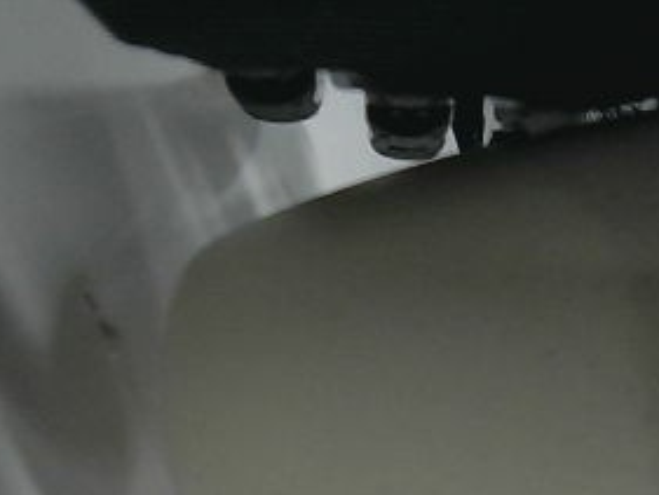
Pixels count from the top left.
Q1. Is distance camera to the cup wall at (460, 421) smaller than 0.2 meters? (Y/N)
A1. Y

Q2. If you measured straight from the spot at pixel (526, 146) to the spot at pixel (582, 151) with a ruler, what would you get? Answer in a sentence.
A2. In the real scene, the spot at pixel (526, 146) and the spot at pixel (582, 151) are separated by 0.009 meters, point to point.

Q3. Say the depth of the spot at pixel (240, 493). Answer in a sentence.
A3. The camera depth at the spot at pixel (240, 493) is 0.133 meters.

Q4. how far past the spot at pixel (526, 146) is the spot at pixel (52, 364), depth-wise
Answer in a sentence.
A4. Compared with the spot at pixel (526, 146), the spot at pixel (52, 364) is farther from the lens by 0.041 meters.

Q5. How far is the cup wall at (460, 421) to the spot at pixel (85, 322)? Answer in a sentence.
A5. Going straight from the cup wall at (460, 421) to the spot at pixel (85, 322) covers 0.082 meters.

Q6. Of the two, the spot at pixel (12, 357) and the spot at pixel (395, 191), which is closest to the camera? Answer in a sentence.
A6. Between the spot at pixel (12, 357) and the spot at pixel (395, 191), the one that comes first in depth is the spot at pixel (395, 191).

